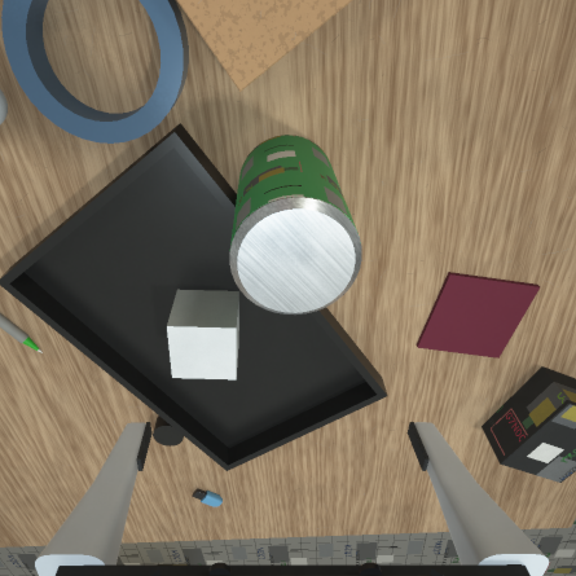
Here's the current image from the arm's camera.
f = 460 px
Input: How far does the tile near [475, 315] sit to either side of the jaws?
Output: 7.0 inches to the right
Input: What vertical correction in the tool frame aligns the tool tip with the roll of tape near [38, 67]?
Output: 3.9 inches up
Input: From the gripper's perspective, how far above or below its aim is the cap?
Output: 8.7 inches down
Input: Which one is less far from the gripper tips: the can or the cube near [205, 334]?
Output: the can
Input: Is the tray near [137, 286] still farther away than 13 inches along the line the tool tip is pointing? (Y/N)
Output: N
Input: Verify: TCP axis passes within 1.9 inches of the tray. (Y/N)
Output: N
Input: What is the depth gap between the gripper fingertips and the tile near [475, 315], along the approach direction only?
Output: 8.4 inches
